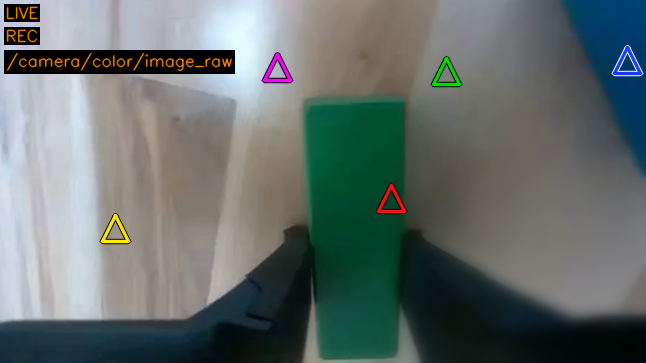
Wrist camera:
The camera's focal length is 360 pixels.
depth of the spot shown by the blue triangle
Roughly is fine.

3 inches from the camera.

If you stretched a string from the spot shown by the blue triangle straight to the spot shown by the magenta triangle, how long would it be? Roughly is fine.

Around 3 inches, point to point.

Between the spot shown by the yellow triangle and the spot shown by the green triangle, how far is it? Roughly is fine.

That's roughly 4 inches.

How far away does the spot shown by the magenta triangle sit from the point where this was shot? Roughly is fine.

Somewhere near 3 inches.

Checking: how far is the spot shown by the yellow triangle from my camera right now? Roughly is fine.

4 inches.

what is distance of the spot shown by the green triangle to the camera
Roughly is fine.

That's 3 inches.

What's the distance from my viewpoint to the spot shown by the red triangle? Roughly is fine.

3 inches, roughly.

